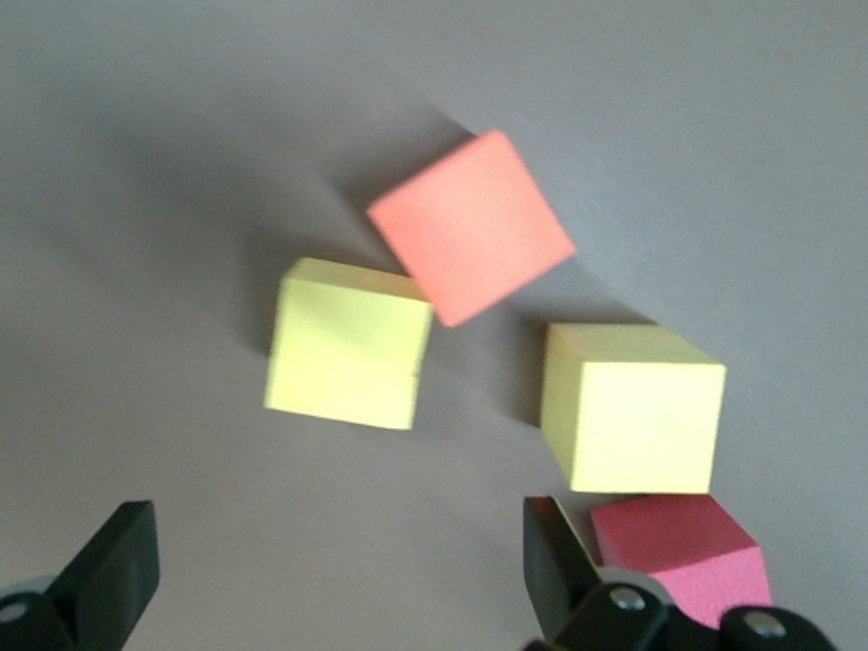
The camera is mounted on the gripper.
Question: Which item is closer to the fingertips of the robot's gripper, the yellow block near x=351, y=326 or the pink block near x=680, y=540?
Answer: the yellow block

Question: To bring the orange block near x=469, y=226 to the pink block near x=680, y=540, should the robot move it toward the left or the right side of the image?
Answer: right

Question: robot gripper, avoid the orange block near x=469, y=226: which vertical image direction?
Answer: down

